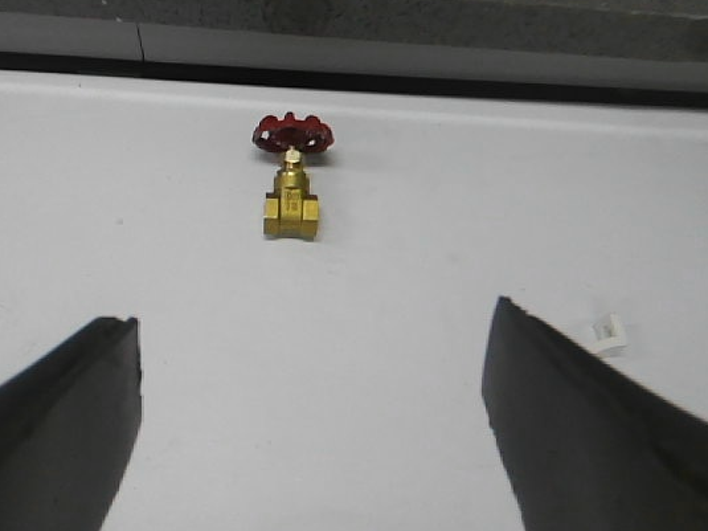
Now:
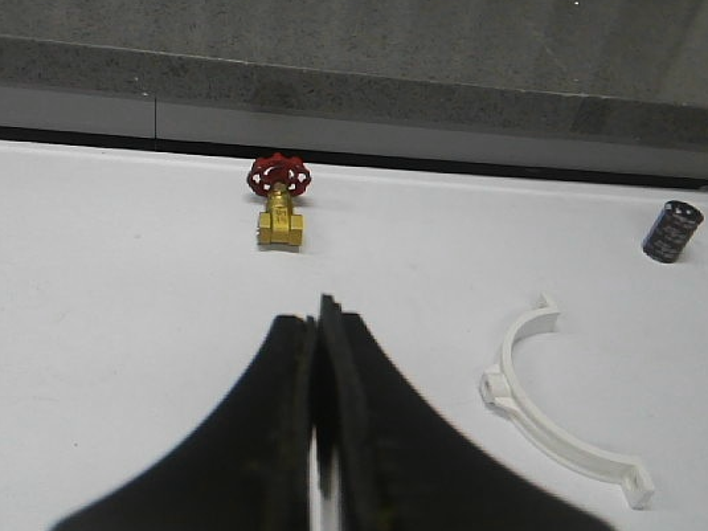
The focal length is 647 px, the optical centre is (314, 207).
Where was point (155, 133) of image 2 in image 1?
[142, 54]
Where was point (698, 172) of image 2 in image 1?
out of view
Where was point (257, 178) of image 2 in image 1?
[266, 135]
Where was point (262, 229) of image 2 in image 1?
[268, 220]
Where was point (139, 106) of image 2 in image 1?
[117, 27]
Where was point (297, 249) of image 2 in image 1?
[311, 238]
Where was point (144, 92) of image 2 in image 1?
[117, 17]
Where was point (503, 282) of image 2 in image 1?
[568, 282]
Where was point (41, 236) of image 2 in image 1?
[6, 224]
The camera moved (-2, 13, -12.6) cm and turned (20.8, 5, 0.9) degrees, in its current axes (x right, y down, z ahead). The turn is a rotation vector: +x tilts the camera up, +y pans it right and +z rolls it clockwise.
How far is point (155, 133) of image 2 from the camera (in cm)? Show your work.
Same point in image 1: (142, 54)
Lens distortion: small
Corrected for the turn = (142, 54) rotated by (-20.8, -5, -0.9) degrees = (83, 295)
Shift in y = 295 - 133 = 162 px
Pixels from centre = 295 - 207 = 88 px
Depth = (focal length * move down - pixels from centre * move ahead) / shift = (647 * 13 - 88 * (-12.6)) / 162 = (8411 - (-1108.8)) / 162 = 9519.8 / 162 = 58.8 cm
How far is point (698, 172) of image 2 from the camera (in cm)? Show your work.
Same point in image 1: out of view, so can't triangulate
Estimated depth: about 64.5 cm
